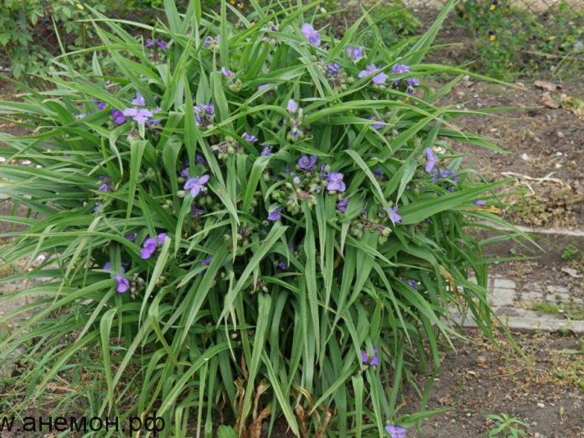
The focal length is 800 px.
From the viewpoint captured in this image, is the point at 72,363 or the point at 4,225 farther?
the point at 4,225

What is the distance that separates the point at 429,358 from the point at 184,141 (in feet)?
4.52

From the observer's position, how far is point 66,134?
104 inches

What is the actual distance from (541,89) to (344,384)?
315 cm

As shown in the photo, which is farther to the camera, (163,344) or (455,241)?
(455,241)

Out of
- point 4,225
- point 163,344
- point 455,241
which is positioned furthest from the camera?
point 4,225

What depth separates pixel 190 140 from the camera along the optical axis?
240cm

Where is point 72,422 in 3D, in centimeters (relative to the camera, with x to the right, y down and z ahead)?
(-76, 70, 277)

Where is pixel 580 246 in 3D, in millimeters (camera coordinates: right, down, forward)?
(1461, 139, 4092)

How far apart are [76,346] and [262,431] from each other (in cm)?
72

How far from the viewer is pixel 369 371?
256 centimetres

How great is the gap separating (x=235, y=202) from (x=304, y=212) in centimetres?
21

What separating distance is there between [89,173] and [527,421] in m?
1.73

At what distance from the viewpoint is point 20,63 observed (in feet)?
16.2

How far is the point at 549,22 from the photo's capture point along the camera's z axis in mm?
6007

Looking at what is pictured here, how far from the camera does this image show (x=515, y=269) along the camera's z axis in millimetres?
4087

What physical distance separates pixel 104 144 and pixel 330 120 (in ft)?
2.34

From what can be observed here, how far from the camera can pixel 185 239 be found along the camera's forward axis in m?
2.54

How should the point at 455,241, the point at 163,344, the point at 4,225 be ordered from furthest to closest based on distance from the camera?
the point at 4,225, the point at 455,241, the point at 163,344

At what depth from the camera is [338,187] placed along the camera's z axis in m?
2.51

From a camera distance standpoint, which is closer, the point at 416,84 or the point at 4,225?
the point at 416,84

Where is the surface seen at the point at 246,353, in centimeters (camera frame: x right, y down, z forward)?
(-14, 42, 248)

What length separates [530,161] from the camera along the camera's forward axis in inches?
180
